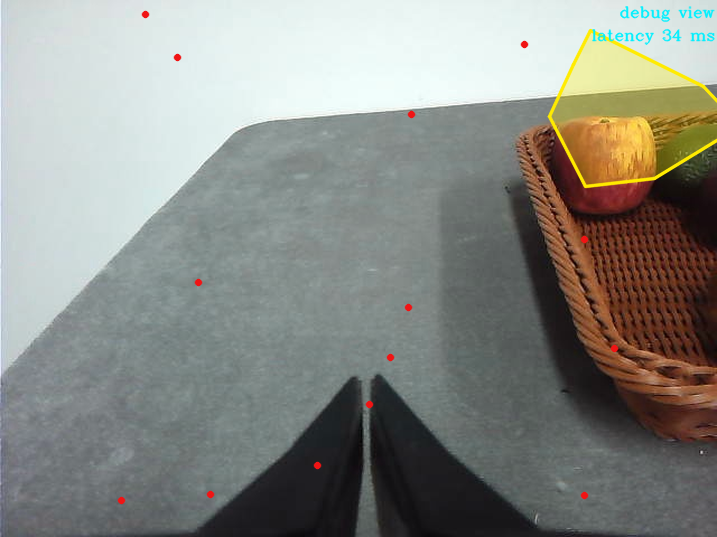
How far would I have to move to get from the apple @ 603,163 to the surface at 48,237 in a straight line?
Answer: ~852 mm
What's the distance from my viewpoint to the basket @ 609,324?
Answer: 211 mm from the camera.
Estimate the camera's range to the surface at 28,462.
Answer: 261 mm.
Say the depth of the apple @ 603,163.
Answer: That's 344 mm.
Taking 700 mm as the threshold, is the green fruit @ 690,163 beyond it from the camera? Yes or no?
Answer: No
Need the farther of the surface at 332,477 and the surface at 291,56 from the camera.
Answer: Looks like the surface at 291,56.
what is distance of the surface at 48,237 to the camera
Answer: I'd estimate 848 mm.
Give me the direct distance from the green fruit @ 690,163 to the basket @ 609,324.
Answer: approx 213 mm
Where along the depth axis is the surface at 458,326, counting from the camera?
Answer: I'd estimate 313 mm.
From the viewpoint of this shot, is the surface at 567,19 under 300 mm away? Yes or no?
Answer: No
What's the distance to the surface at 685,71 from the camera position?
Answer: 648 mm from the camera.
